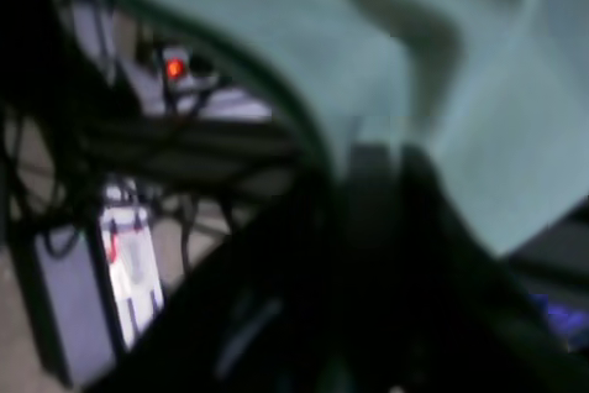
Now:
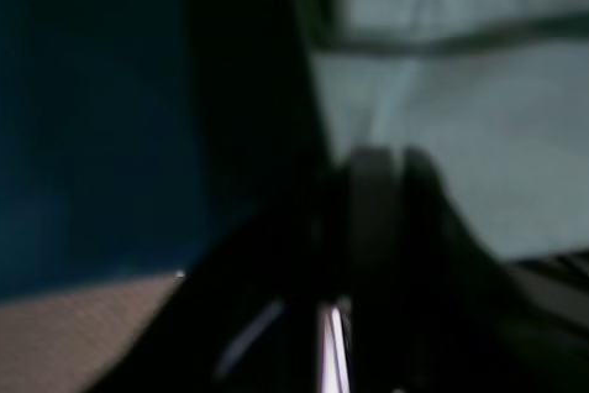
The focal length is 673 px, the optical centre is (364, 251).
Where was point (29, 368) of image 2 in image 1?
out of view
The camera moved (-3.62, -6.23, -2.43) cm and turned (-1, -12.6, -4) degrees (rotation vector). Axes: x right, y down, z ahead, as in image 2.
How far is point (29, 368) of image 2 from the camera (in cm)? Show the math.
Match in image 1: out of view, so can't triangulate
Estimated depth ≈ 81.6 cm
